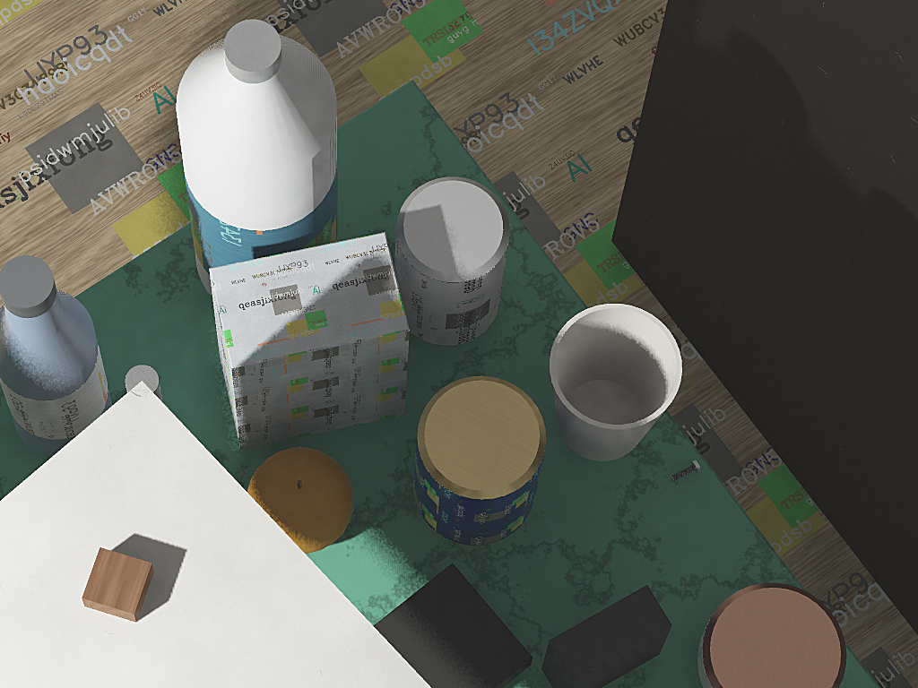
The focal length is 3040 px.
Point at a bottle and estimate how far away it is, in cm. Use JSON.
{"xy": [47, 357], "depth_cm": 168.9}
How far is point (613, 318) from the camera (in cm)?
178.6
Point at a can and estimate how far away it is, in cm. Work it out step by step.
Pixel: (451, 259)
Edges: (396, 253), (504, 269)
Size in the image = √((504 - 396)² + (269 - 253)²) = 109 px
Actual size ≈ 6.5 cm
Distance from the camera = focal length · actual size / size in the image = 3040 · 6.5 / 109 = 181.3 cm
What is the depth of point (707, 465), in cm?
185.3
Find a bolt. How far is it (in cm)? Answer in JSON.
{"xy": [687, 470], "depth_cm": 184.5}
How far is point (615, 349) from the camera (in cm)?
182.4
